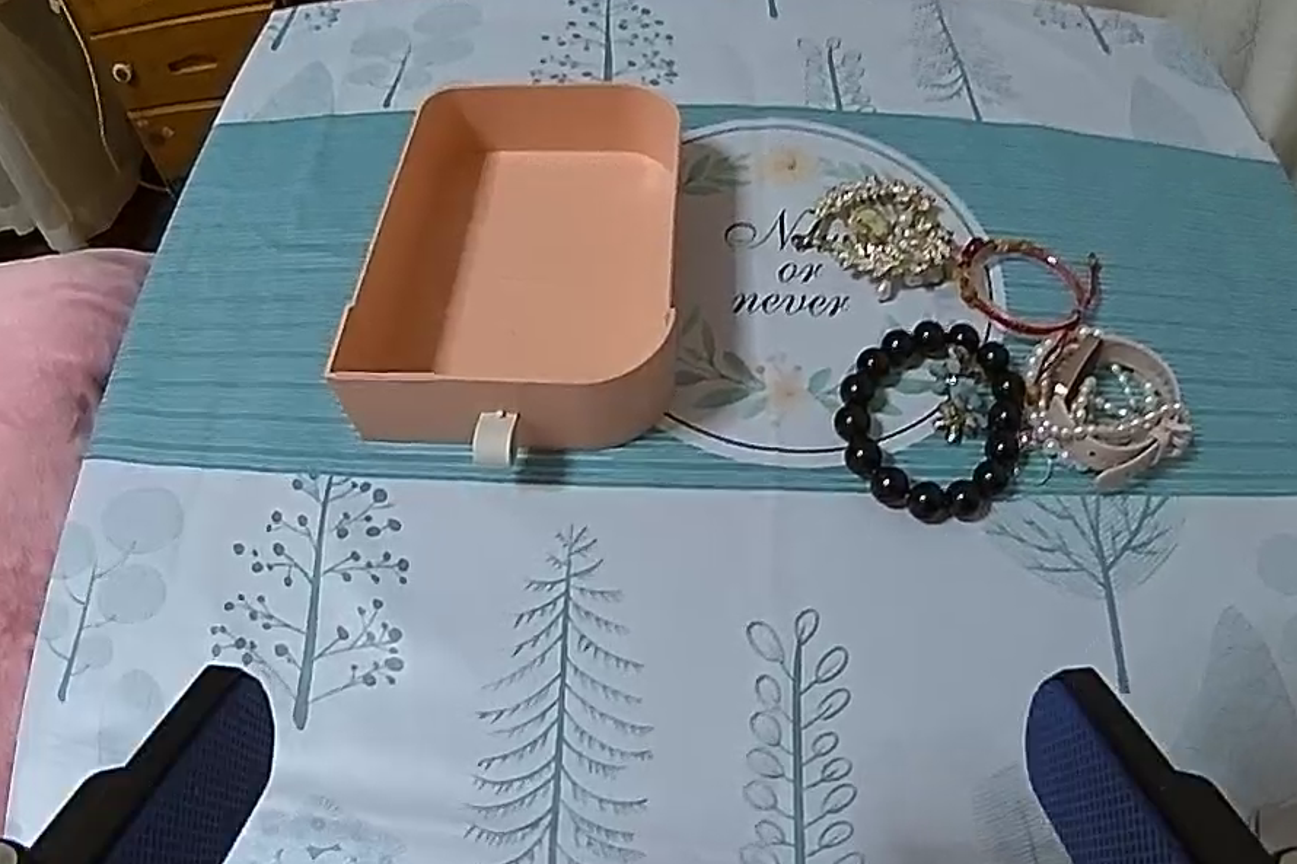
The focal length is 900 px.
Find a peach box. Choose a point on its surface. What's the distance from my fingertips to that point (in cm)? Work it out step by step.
Where the fingertips would meet: pixel (637, 658), depth ≈ 13.1 cm
Peach box: pixel (510, 312), depth ≈ 40.2 cm
Forward = object depth - fingertip depth = 40.2 - 13.1 = 27.1 cm
Right of the fingertips ≈ -5.8 cm
Down from the fingertips ≈ -8.5 cm
Total distance = √(forward² + right² + down²) = √(27.1² + (-5.8)² + (-8.5)²) = 29.0 cm
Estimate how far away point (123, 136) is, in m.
1.232
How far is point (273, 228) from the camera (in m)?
0.441
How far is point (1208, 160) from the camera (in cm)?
44.7
